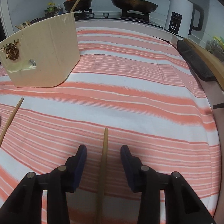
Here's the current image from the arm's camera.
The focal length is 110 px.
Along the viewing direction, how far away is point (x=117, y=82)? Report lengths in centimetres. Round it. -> About 18cm from the camera.
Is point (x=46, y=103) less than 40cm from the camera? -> Yep.
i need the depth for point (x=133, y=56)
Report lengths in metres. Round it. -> It's roughly 0.25m from the lens.
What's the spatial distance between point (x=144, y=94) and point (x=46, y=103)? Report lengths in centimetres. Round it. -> I get 16cm.
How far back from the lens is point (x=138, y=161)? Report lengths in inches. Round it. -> Looks like 3in.
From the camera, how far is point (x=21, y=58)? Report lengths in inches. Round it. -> Its depth is about 5in.
